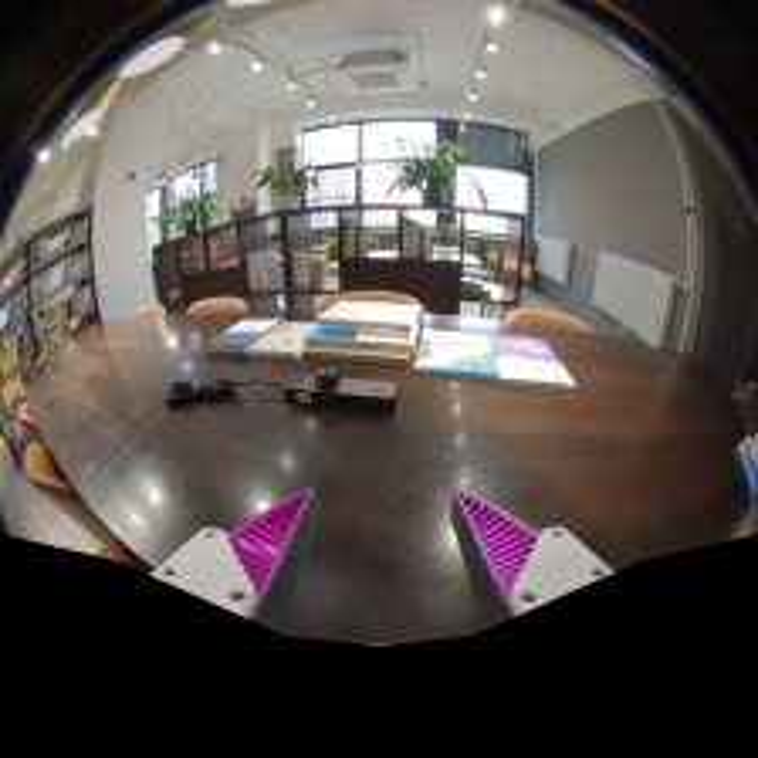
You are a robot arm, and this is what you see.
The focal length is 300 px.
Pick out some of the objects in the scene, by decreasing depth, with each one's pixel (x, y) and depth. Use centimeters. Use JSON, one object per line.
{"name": "white radiator", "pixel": [553, 258], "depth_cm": 417.0}
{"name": "green potted plant", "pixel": [191, 214], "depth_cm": 183.5}
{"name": "green potted plant", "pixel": [285, 181], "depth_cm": 177.4}
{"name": "green potted plant", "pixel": [424, 170], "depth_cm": 149.1}
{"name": "orange chair", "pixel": [211, 306], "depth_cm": 125.5}
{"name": "orange chair", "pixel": [522, 316], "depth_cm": 102.2}
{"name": "book", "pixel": [245, 333], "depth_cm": 82.8}
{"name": "book", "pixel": [285, 340], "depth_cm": 79.9}
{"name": "book", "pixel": [444, 353], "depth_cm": 71.3}
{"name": "book", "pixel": [384, 319], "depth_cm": 70.2}
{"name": "book", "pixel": [353, 340], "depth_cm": 69.9}
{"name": "book", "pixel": [522, 360], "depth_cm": 67.9}
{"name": "black power strip", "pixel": [350, 394], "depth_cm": 52.9}

